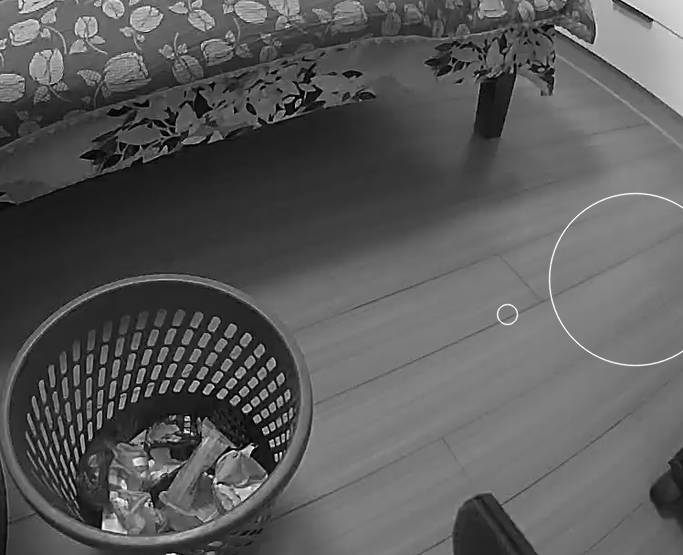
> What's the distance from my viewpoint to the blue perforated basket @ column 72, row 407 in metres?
0.498
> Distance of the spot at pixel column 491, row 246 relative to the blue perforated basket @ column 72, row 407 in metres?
0.736
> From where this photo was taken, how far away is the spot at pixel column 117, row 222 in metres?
0.906
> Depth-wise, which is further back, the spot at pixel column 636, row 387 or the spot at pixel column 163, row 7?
spot at pixel column 636, row 387
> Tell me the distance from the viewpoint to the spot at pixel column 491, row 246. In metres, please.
0.973
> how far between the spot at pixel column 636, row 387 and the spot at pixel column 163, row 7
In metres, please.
0.855
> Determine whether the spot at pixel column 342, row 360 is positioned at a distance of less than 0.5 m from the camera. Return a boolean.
False
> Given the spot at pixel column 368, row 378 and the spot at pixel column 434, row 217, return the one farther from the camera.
spot at pixel column 434, row 217
